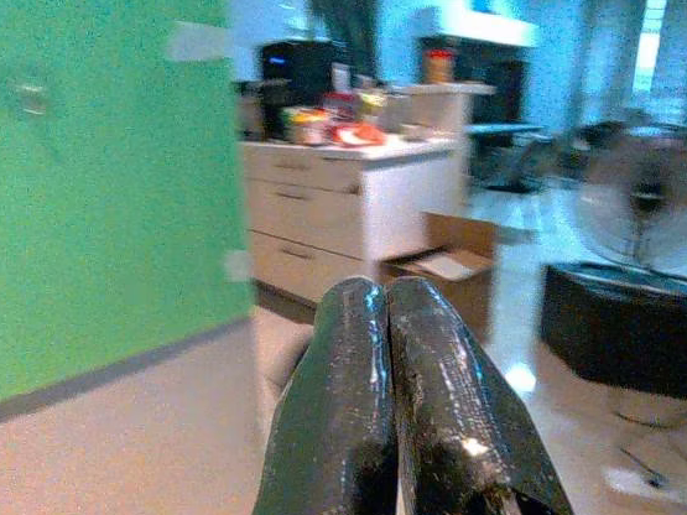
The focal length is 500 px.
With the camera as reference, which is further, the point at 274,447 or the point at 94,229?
the point at 94,229

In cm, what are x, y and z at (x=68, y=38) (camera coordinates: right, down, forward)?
(-26.3, -20.9, 47.7)

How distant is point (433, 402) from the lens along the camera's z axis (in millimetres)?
62

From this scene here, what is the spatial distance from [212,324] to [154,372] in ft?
0.29

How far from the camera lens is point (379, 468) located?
0.193ft

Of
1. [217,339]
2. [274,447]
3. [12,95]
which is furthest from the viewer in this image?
[217,339]

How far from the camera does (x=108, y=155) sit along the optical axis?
1.700 feet

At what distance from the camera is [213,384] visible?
2.183 ft

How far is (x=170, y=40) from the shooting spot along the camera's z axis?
539 mm

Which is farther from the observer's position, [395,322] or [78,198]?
[78,198]

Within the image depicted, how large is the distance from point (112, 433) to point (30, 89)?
0.38 metres

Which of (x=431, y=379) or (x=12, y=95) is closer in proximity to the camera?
(x=431, y=379)

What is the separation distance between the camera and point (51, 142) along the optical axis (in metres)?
0.48

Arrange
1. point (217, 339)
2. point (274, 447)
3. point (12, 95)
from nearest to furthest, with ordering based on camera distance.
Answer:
point (274, 447) → point (12, 95) → point (217, 339)

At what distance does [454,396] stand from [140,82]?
0.56 meters

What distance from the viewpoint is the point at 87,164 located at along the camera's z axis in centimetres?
50.6

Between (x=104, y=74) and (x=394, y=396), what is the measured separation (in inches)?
21.28

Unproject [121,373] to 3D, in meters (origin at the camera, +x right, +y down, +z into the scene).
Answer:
(-0.257, 0.134, 0.578)

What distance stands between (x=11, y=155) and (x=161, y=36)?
0.19m

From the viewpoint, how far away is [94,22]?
48.9cm

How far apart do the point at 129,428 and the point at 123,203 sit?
272mm

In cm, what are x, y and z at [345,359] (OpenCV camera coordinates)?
(0.0, 1.4, 6.8)

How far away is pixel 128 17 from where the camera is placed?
50.8 centimetres
